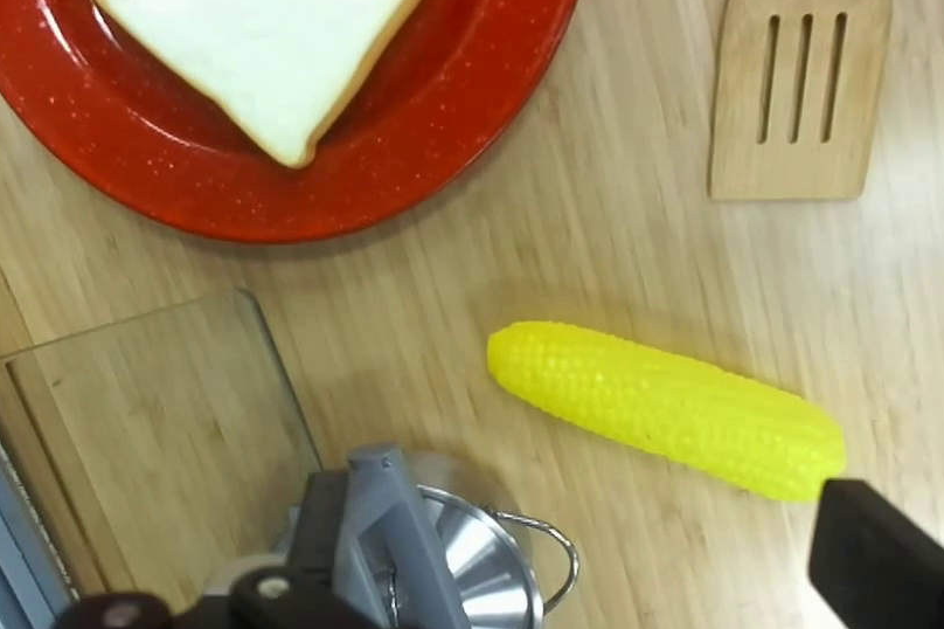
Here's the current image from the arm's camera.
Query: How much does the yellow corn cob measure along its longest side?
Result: 6.0 inches
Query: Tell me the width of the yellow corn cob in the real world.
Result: 1.7 inches
